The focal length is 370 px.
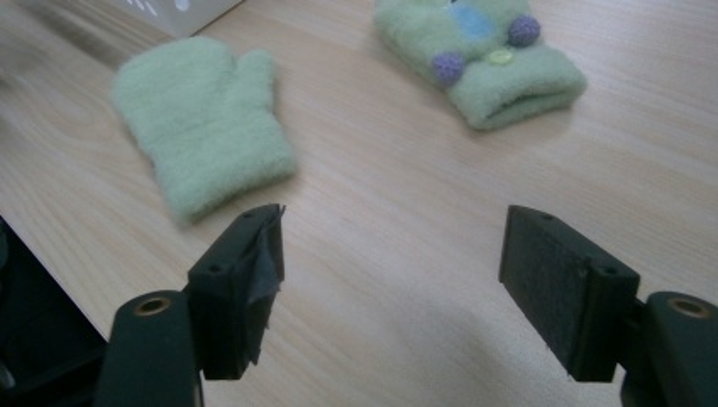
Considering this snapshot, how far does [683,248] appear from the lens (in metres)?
0.132

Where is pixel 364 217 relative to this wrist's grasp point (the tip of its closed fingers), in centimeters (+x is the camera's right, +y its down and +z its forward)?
(-0.6, 0.0, 4.7)

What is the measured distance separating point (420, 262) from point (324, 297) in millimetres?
40

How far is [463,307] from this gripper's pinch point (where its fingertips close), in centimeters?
4.7

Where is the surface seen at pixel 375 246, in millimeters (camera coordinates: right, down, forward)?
(7, 18, 151)

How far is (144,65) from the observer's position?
20.6 cm

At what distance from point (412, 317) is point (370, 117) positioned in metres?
0.104

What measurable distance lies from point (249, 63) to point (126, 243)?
115 millimetres

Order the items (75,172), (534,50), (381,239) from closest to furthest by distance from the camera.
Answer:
(381,239) → (534,50) → (75,172)

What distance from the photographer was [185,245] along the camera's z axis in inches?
6.51

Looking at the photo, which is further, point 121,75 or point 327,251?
point 121,75

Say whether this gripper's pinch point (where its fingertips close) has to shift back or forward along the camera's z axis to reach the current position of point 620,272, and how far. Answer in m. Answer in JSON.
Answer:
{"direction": "back", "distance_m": 0.047}

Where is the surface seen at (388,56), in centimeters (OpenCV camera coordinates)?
(1.8, -8.5, 21.4)

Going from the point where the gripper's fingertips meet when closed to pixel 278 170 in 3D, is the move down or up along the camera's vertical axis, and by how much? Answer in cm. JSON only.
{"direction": "up", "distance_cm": 2.2}

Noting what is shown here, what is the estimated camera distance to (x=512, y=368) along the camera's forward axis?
120mm

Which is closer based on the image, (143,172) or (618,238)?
(618,238)

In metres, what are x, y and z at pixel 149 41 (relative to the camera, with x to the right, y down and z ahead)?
(-0.149, -0.116, 0.261)

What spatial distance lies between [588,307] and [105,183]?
21.9cm

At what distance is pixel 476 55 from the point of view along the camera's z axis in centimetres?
17.7

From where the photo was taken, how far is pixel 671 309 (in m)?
0.061

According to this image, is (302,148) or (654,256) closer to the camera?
(654,256)

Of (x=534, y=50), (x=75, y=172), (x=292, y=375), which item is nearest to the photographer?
(x=292, y=375)

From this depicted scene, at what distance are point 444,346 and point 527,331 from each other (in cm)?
2.9

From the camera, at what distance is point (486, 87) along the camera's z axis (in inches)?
6.57

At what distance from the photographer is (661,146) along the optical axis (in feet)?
0.511

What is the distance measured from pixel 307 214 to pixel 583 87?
0.461ft

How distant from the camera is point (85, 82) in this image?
0.808 feet
